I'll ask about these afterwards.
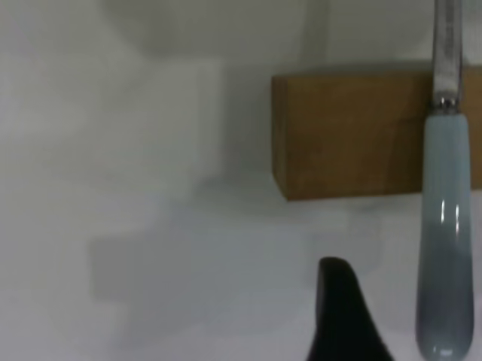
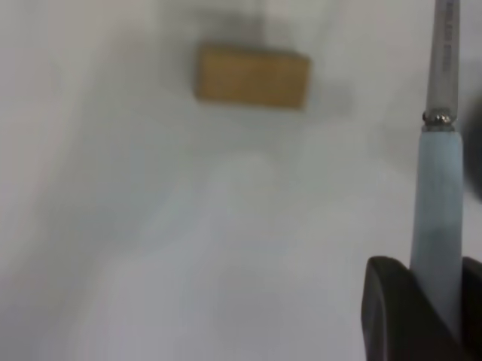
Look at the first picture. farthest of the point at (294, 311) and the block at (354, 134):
point at (294, 311)
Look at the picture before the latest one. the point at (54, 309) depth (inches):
6.4
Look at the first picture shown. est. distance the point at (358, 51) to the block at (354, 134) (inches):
1.5
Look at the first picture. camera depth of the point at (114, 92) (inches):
5.8
